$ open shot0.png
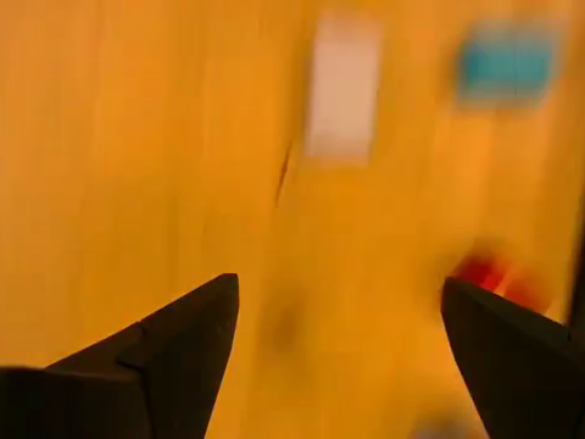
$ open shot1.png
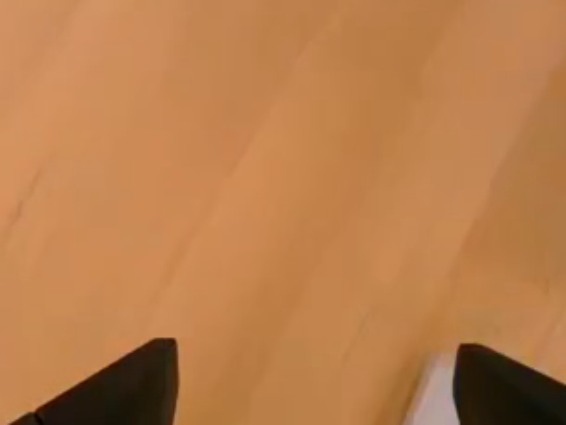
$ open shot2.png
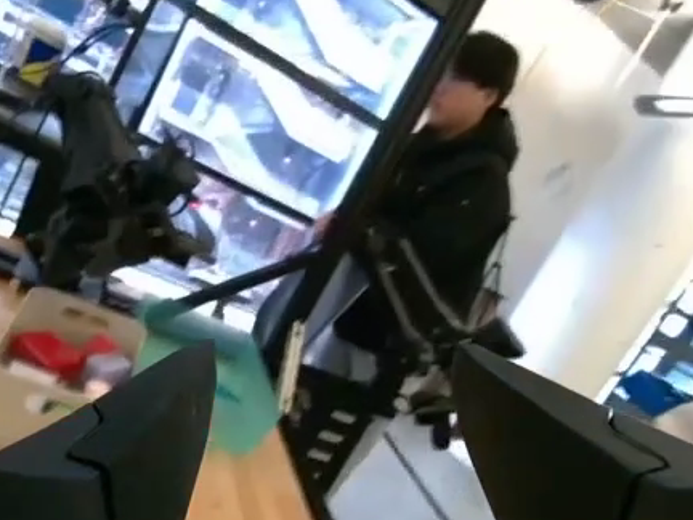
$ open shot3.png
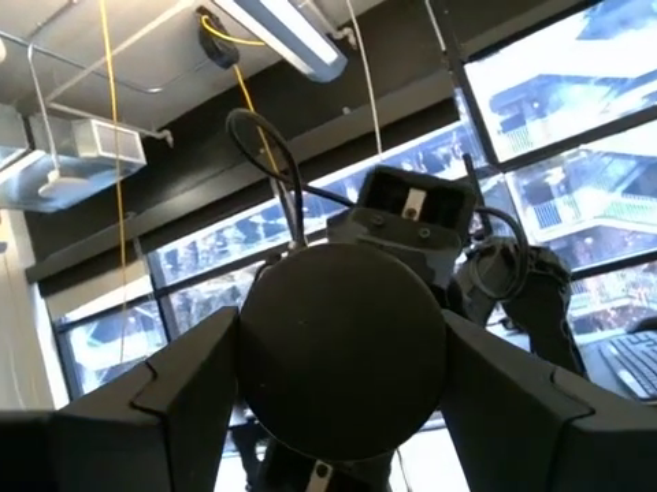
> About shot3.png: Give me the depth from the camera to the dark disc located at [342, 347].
9.4 centimeters or so.
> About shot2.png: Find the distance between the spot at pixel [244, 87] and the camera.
Depth: 288.7 centimeters.
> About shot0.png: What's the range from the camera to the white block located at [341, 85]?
21.0 centimeters from the camera.
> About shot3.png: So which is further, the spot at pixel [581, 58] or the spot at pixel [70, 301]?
The spot at pixel [70, 301].
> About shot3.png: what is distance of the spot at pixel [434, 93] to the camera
The camera is 320.7 centimeters from the spot at pixel [434, 93].
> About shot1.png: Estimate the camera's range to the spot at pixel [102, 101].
24.7 centimeters, roughly.
